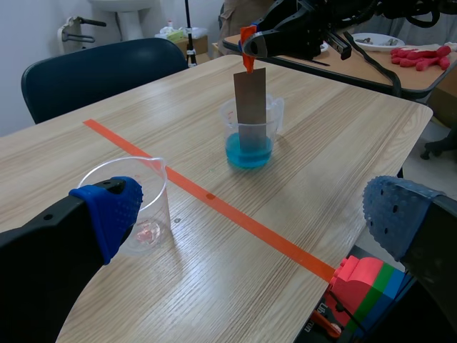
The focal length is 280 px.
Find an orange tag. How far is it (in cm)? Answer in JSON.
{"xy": [246, 31], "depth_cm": 32.8}
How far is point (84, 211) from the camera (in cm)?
8.3
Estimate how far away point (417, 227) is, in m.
0.081
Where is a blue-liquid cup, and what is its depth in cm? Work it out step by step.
Pixel: (250, 151)
Opposite edges: (225, 135), (281, 128)
Span in pixels = √((281 − 225)² + (135 − 128)²) = 56 px
Physical span ≈ 9.1 cm
Depth = focal length × physical span ÷ span in pixels = 280 × 9.1 ÷ 56 = 45.5 cm
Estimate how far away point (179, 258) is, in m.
0.323
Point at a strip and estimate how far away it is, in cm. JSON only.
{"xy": [318, 267], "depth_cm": 31.3}
